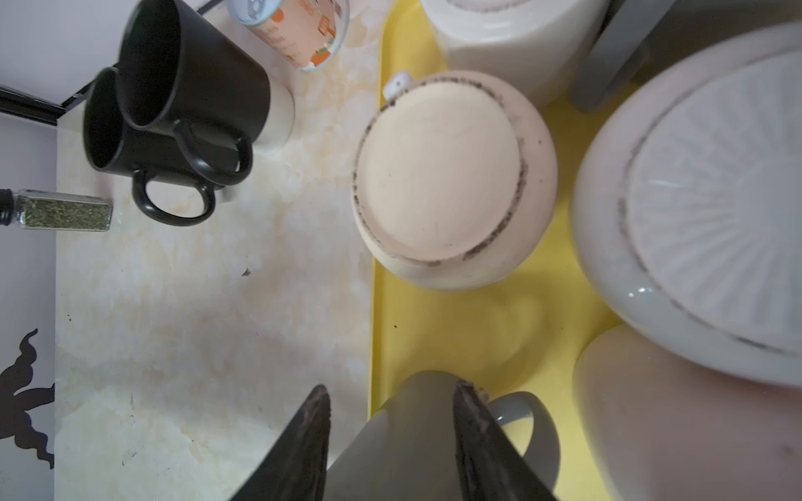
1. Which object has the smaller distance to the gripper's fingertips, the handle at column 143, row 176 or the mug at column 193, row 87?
the mug
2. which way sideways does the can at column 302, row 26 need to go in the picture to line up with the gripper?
right
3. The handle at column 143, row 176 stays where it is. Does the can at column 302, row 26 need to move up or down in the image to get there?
down
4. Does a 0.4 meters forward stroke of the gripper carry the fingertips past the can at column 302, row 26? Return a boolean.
true
